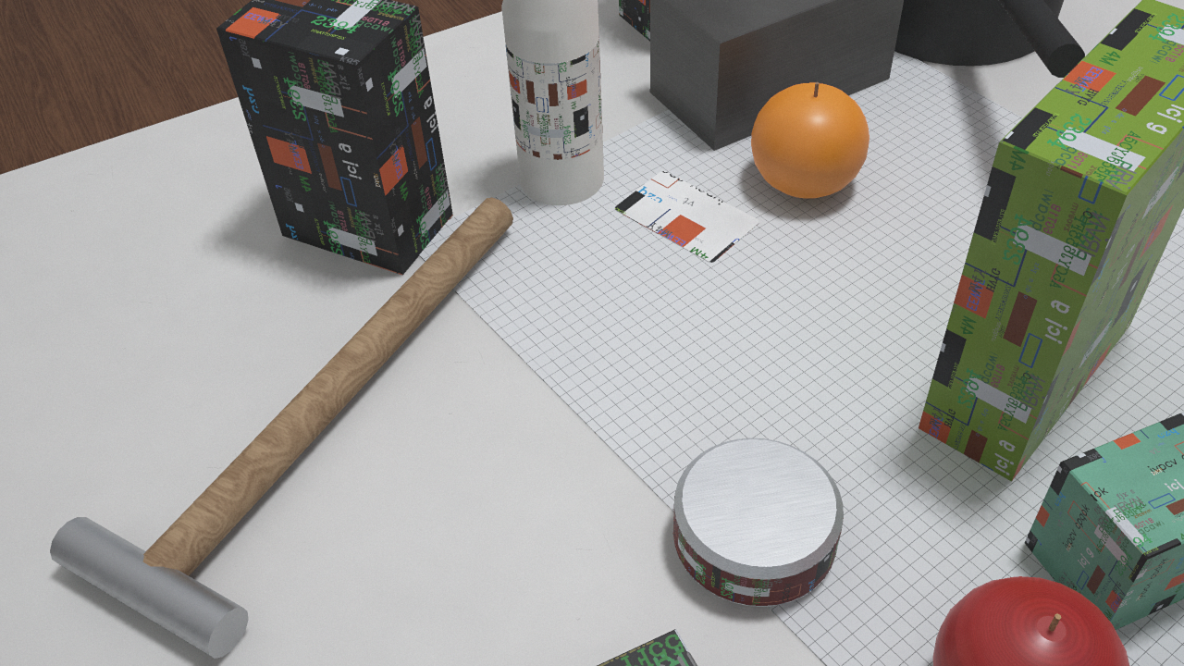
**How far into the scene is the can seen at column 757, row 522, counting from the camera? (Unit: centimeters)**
55.7 centimetres

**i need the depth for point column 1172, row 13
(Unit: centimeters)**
55.2 centimetres

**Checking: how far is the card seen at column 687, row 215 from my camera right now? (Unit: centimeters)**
76.7 centimetres

